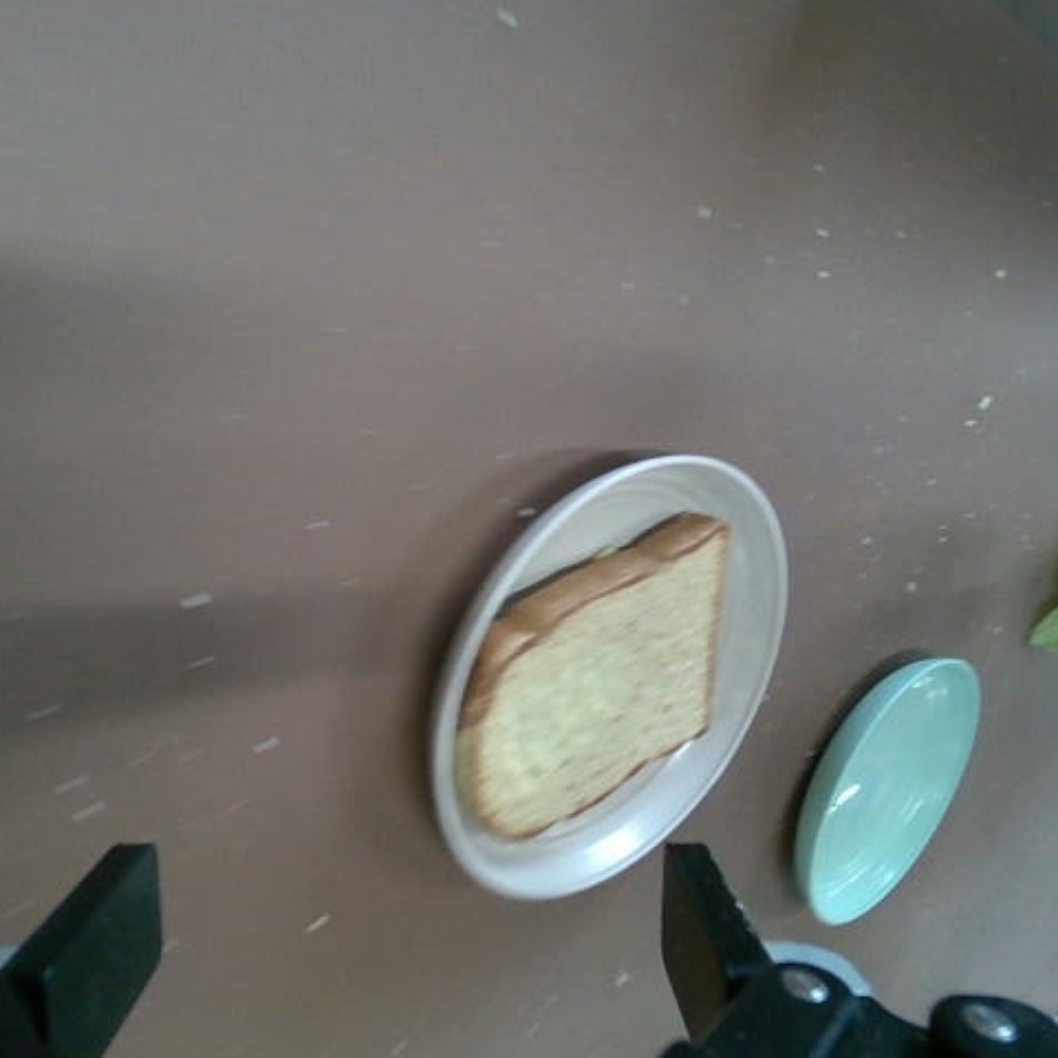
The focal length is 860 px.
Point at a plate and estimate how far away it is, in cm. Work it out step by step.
Position in the image: (620, 505)
Edges: (487, 886), (722, 463)
Apparent size = sqrt((722 - 487)^2 + (886 - 463)^2) = 484 px
Physical size: about 19.9 cm
Distance from the camera = focal length * physical size / apparent size = 860 * 19.9 / 484 = 35.4 cm
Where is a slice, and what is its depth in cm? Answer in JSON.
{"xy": [596, 671], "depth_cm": 34.8}
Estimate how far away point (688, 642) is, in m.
0.382
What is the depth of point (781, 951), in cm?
59.4
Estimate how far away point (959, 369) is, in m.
0.498
